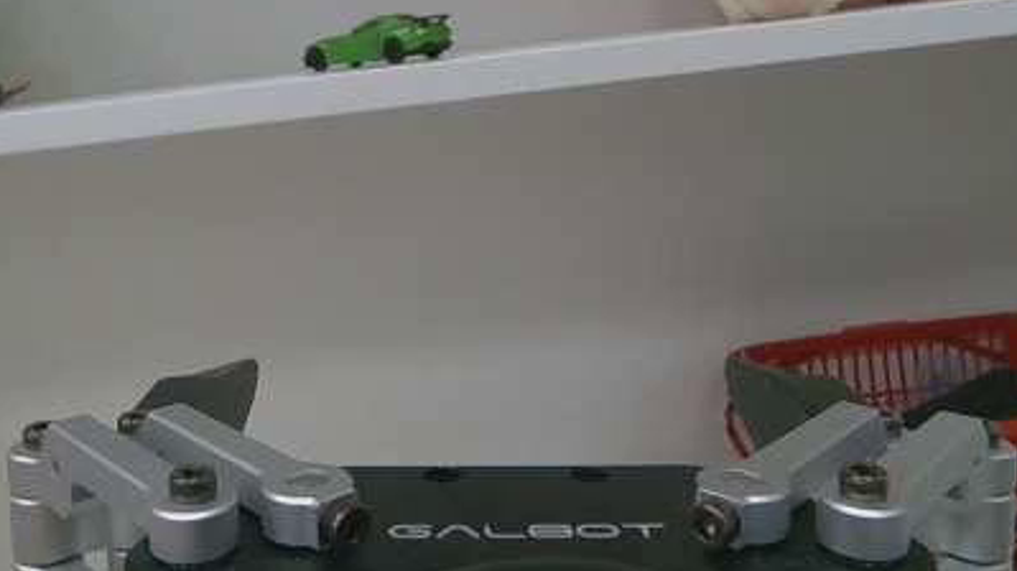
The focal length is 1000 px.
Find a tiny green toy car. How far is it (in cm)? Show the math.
Location: (383, 39)
Edge pixels: (310, 47), (450, 33)
Span in the image = √((450 - 310)² + (47 - 33)²) = 141 px
Physical span ≈ 7.6 cm
Depth = focal length · physical span / span in the image = 1000 · 7.6 / 141 = 53.9 cm
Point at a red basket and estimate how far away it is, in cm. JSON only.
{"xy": [893, 365], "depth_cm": 70.9}
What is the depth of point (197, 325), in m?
0.702
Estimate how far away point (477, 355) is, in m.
0.710
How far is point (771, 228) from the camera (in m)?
0.708
